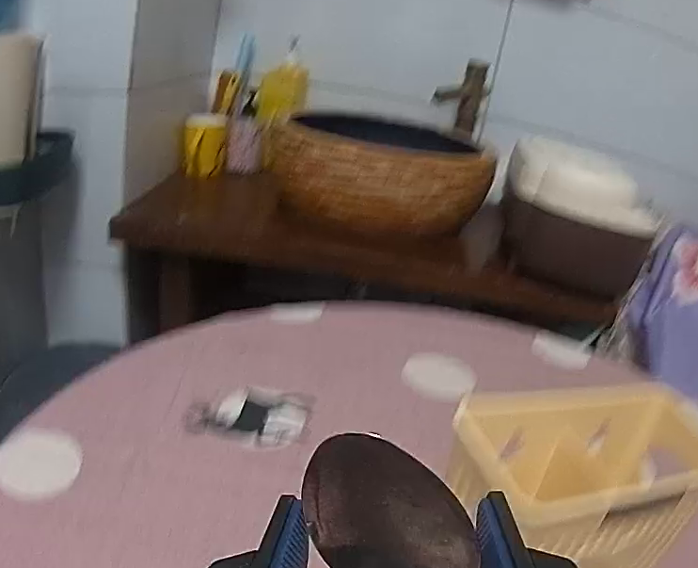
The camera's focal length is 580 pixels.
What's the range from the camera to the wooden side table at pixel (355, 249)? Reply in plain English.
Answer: Roughly 83.7 cm.
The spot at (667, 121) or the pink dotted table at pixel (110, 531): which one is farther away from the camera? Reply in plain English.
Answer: I think the spot at (667, 121).
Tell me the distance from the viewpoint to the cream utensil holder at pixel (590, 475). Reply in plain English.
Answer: About 27.4 cm.
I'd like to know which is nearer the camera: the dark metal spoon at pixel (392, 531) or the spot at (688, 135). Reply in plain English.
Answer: The dark metal spoon at pixel (392, 531), by the look of it.
